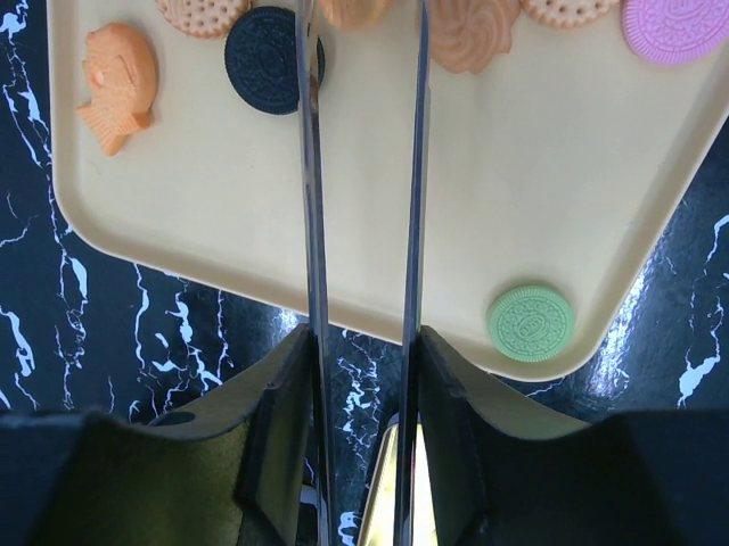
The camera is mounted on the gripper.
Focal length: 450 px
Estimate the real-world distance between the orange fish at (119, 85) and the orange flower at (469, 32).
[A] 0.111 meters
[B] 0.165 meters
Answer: [B]
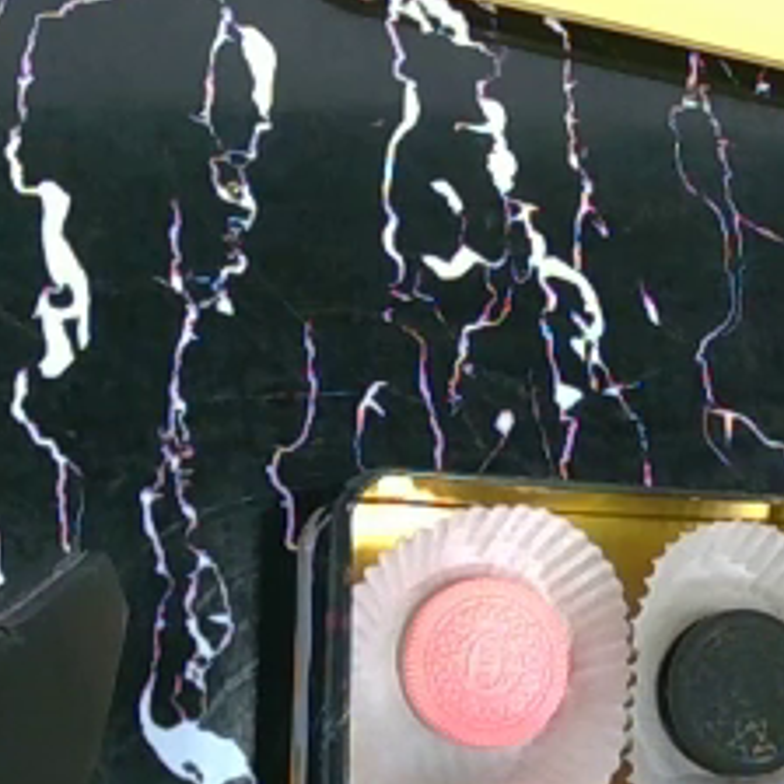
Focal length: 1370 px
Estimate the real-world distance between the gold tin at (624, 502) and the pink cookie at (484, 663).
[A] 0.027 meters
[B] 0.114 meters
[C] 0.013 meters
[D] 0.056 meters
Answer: [D]
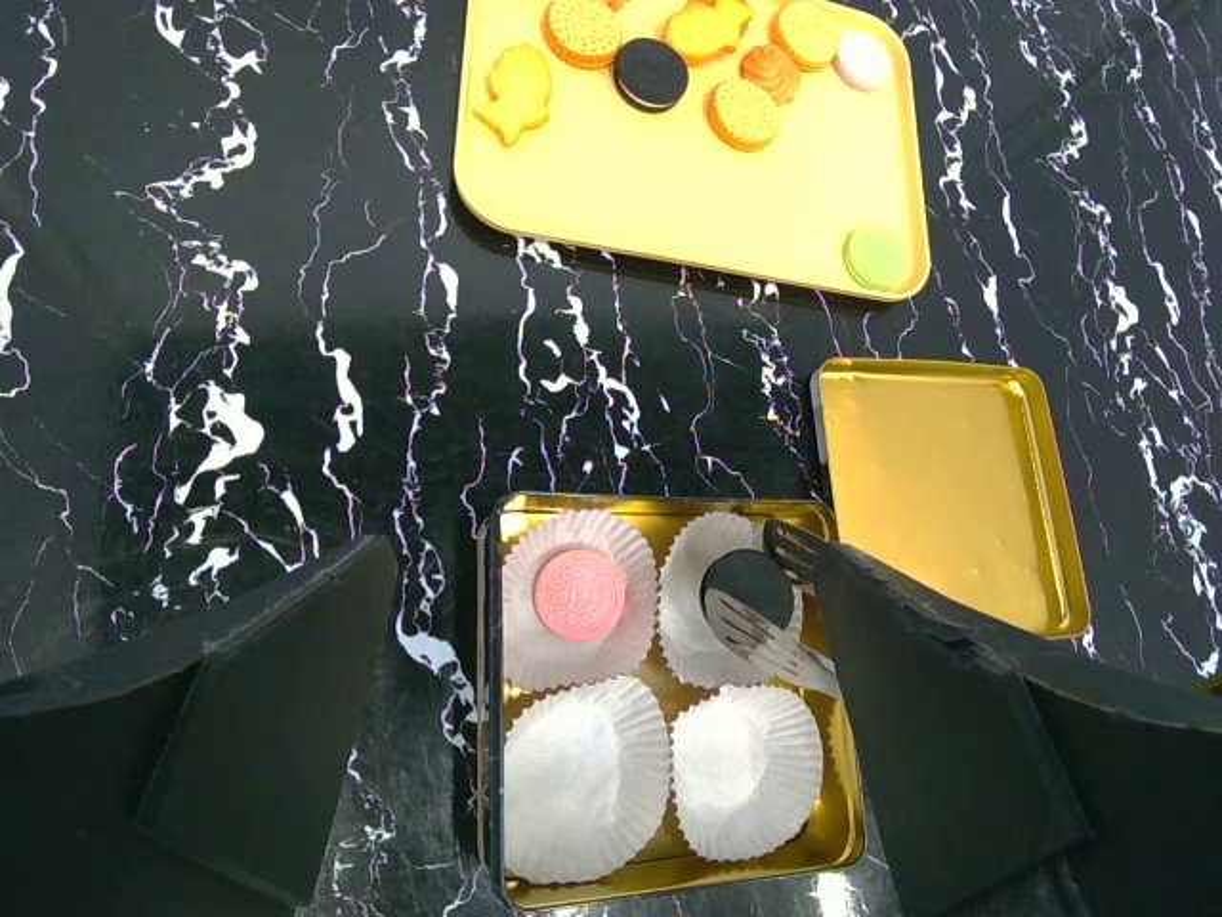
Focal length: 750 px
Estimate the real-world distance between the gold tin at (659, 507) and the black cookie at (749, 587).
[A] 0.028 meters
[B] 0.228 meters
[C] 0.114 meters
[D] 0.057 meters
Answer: [D]
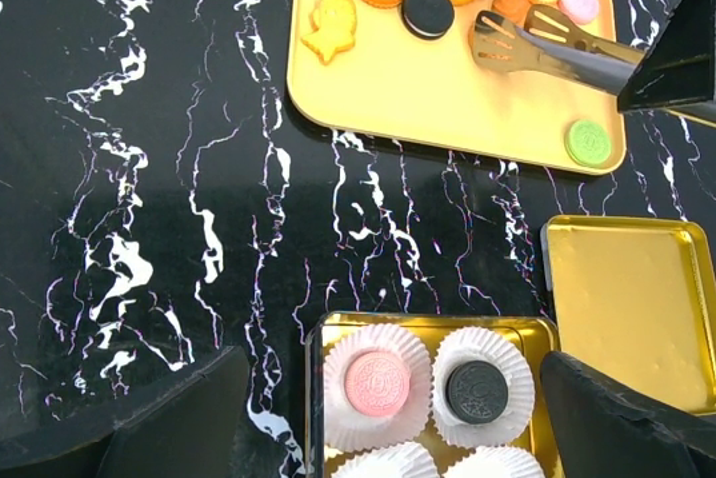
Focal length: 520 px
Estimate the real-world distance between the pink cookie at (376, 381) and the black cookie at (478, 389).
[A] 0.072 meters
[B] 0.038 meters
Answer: [A]
